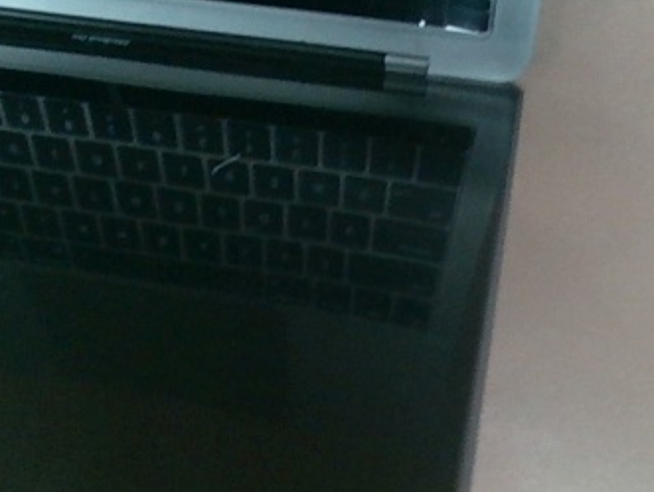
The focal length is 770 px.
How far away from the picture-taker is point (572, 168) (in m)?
0.274

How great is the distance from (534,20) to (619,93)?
0.040m

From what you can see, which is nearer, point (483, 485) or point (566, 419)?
point (566, 419)

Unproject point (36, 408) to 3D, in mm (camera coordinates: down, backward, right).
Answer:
(27, -131, -49)

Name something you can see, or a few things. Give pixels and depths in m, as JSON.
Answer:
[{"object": "upright screen", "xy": [151, 348], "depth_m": 0.145}]

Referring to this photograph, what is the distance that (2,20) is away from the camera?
11.60 inches

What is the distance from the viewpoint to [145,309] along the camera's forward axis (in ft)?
0.515

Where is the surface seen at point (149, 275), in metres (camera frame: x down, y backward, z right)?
(0.007, -0.168, -0.038)

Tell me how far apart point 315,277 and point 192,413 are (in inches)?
1.89

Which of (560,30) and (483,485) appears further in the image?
(483,485)

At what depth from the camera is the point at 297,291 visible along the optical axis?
0.163m

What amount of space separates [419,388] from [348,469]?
0.023 meters

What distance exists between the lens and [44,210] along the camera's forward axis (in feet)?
0.634

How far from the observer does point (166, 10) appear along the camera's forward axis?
0.904ft

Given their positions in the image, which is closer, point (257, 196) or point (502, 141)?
point (257, 196)

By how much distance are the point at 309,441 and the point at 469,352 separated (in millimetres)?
37

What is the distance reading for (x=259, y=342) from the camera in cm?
14.7

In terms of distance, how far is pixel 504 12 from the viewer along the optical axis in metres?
0.247
